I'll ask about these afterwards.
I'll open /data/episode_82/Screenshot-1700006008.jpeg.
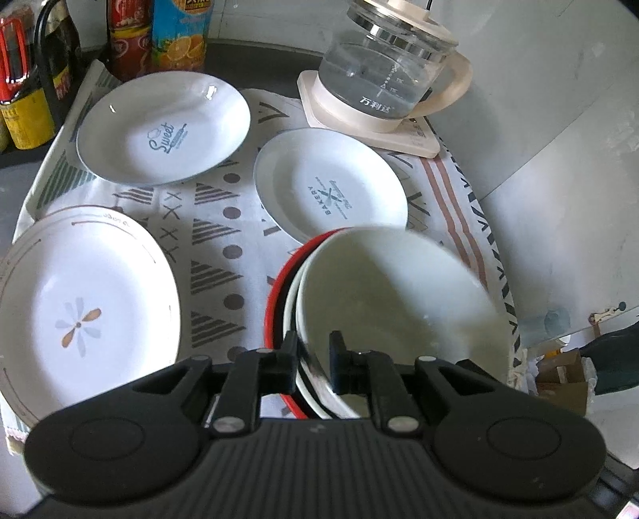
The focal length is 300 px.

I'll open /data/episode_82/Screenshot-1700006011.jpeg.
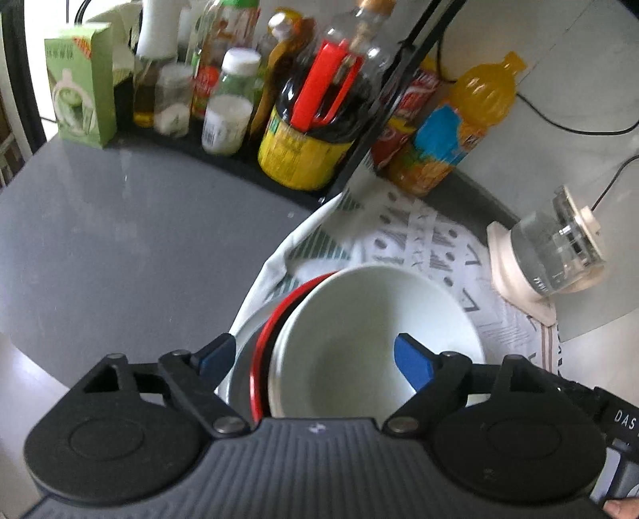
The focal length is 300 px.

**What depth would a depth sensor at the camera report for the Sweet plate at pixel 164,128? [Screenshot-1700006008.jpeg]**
0.296 meters from the camera.

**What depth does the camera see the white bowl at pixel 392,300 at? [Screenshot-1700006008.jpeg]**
Around 0.217 meters.

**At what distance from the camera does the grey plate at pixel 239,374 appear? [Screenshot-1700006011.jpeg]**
Looks like 0.203 meters.

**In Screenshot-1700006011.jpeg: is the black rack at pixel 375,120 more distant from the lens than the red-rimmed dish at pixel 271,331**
yes

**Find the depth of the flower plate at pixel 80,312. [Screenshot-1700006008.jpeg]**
Its depth is about 0.192 meters.

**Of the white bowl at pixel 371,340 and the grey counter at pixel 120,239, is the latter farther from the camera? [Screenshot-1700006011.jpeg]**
yes

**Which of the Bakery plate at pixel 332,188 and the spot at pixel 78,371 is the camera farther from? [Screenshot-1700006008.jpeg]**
That's the Bakery plate at pixel 332,188.

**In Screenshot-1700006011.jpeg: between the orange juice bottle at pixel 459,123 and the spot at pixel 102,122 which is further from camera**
The farther one is the orange juice bottle at pixel 459,123.

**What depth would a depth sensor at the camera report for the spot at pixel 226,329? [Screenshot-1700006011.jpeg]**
The camera is 0.265 meters from the spot at pixel 226,329.

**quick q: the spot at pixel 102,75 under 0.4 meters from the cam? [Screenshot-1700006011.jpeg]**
yes

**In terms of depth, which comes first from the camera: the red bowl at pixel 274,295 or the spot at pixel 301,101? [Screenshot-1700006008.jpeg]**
The red bowl at pixel 274,295, I think.

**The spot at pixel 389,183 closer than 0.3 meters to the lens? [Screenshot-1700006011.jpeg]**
no

